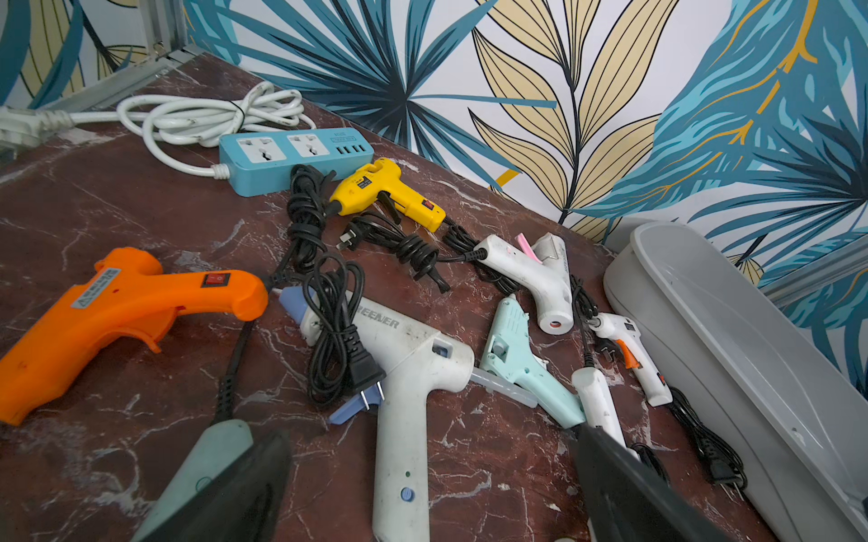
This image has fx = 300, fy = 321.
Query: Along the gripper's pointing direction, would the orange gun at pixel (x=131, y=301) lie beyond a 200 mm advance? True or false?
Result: false
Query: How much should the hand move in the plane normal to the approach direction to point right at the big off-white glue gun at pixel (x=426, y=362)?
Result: 5 mm to the left, 81 mm down
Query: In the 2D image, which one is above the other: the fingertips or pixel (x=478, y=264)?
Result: pixel (x=478, y=264)
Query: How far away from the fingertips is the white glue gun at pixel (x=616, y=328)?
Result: 375 mm
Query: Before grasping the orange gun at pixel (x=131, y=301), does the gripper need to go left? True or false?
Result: true
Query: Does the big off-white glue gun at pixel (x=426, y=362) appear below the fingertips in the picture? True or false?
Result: false
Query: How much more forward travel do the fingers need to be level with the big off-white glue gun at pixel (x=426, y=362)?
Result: 120 mm
